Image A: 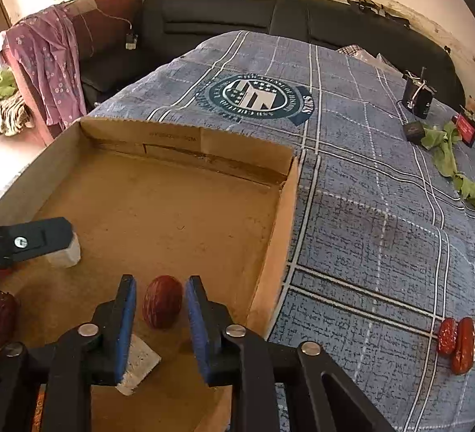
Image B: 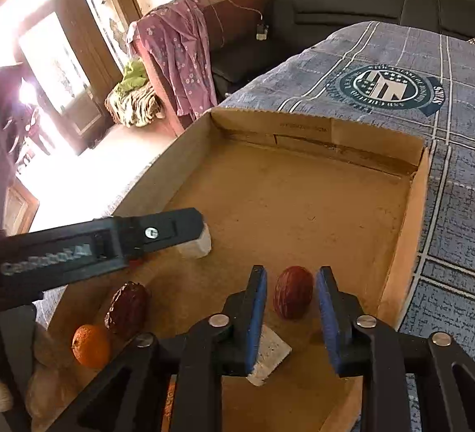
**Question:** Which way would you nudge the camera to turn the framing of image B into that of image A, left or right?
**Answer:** right

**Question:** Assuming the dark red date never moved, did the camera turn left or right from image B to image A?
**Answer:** right

